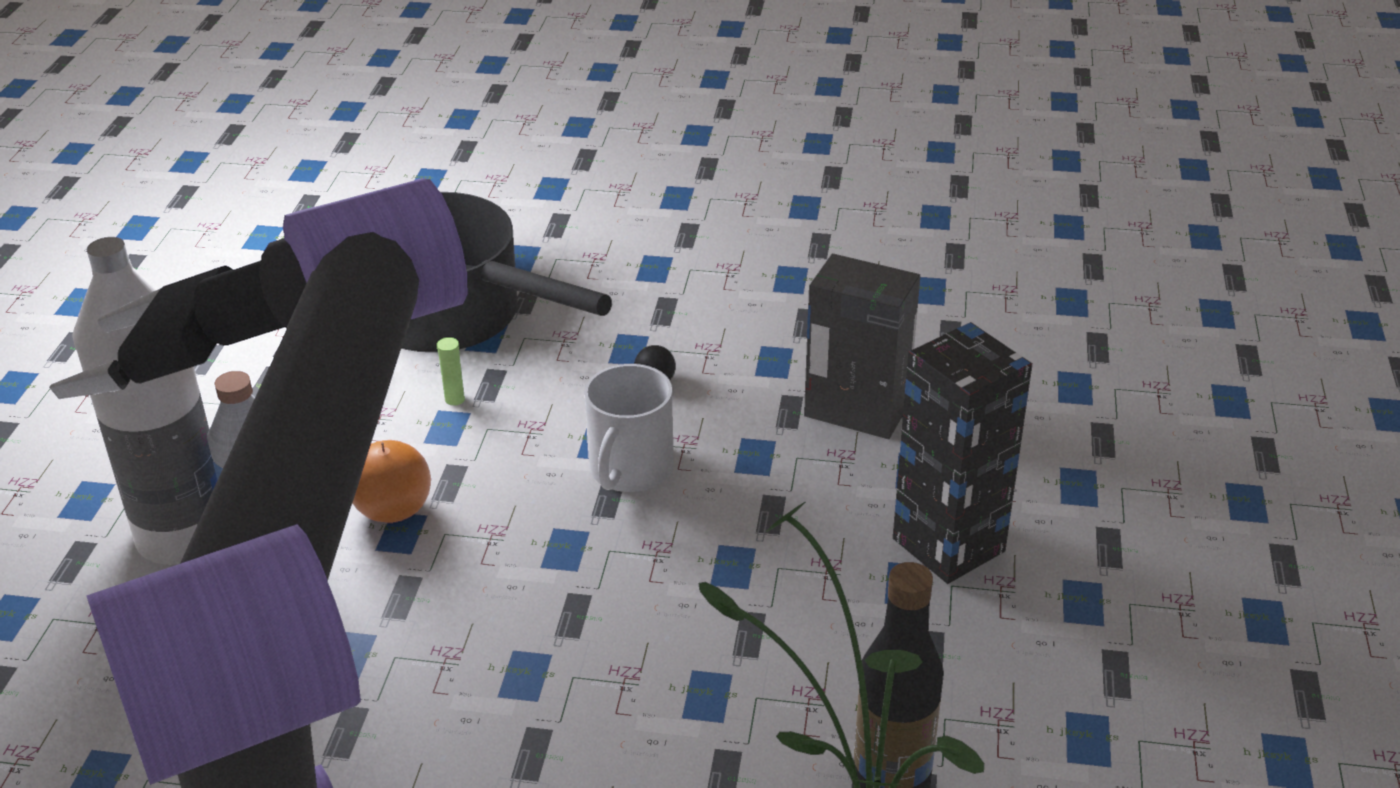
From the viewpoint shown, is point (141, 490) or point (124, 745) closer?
point (124, 745)

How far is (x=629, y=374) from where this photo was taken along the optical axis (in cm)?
156.6

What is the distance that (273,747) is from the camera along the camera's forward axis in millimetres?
784

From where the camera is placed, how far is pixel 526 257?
1.871 metres

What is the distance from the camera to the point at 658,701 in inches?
53.14

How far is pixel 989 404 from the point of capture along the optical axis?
1.345 metres

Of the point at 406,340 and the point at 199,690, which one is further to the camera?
the point at 406,340

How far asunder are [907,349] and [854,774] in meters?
0.646

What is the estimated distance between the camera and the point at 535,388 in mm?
1680

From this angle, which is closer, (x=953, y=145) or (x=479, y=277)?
(x=479, y=277)

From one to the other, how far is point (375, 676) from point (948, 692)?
0.475 metres

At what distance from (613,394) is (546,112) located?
682 millimetres

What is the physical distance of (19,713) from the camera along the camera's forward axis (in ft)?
4.415

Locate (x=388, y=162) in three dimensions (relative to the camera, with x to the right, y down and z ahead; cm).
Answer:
(-38.6, -28.7, 204.2)

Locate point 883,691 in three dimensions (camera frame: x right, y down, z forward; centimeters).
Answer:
(13.0, 21.1, 117.0)

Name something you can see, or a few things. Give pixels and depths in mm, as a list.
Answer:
- bottle [146, 420]: 1381 mm

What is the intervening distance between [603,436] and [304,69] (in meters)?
0.976

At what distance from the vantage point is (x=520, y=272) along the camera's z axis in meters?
1.661
